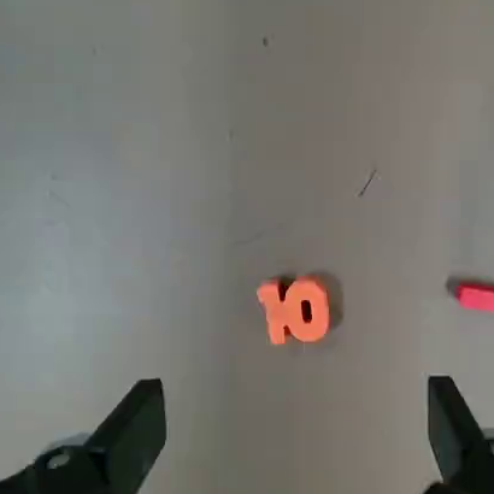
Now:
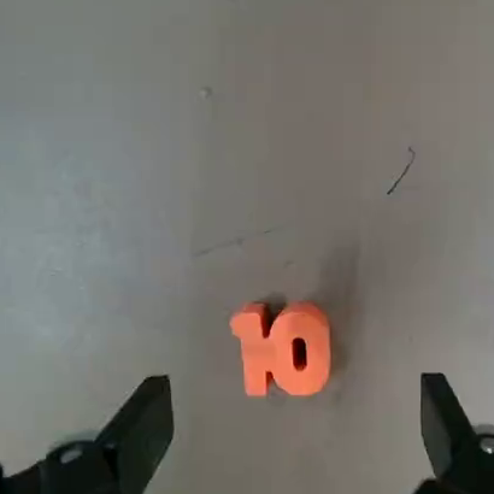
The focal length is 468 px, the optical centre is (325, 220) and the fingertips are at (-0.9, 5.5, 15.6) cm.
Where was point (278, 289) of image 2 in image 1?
[289, 268]
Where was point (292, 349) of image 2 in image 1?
[301, 308]
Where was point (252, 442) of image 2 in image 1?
[276, 379]
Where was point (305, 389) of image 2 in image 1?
[312, 336]
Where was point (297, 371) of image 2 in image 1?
[305, 323]
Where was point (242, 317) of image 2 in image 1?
[265, 289]
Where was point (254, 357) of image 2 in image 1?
[275, 316]
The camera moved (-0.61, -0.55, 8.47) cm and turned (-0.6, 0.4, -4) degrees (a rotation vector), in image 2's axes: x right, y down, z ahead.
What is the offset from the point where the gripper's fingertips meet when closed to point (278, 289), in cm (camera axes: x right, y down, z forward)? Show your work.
Same point in image 1: (289, 268)
Lens distortion: small
Corrected for the turn = (289, 268) rotated by (0.6, -0.4, 4) degrees = (283, 260)
Shift in y = 260 - 289 = -29 px
Pixels from centre = 260 - 220 = 40 px
Depth = (focal length * move down - pixels from centre * move ahead) / shift = (468 * (-0.55) - 40 * 8.47) / (-29) = (-257.4 - 338.8) / (-29) = -596.2 / (-29) = 20.6 cm
Right of the camera = (x - centre x) * depth / focal length = (278 - 325) * 20.6 / 468 = -2.1 cm
Down from the camera = (y - centre y) * depth / focal length = (289 - 220) * 20.6 / 468 = 3.0 cm
From the fingertips = (right, down, depth) - fingertips = (-2.1, 3.0, 20.6) - (-0.9, 5.5, 15.6) = (-1.2, -2.5, 5.0) cm
Would closing now pinch that exact spot? no
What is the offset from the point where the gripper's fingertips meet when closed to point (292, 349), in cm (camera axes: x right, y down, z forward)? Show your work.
Same point in image 1: (301, 308)
Lens distortion: small
Corrected for the turn = (301, 308) rotated by (0.6, -0.4, 4) degrees = (292, 301)
Shift in y = 301 - 349 = -48 px
Pixels from centre = 301 - 220 = 81 px
Depth = (focal length * move down - pixels from centre * move ahead) / shift = (468 * (-0.55) - 81 * 8.47) / (-48) = (-257.4 - 686.07) / (-48) = -943.47 / (-48) = 19.7 cm
Right of the camera = (x - centre x) * depth / focal length = (292 - 325) * 19.7 / 468 = -1.4 cm
Down from the camera = (y - centre y) * depth / focal length = (349 - 220) * 19.7 / 468 = 5.4 cm
From the fingertips = (right, down, depth) - fingertips = (-1.4, 5.4, 19.7) - (-0.9, 5.5, 15.6) = (-0.5, -0.1, 4.1) cm
Would closing now pinch that exact spot? no
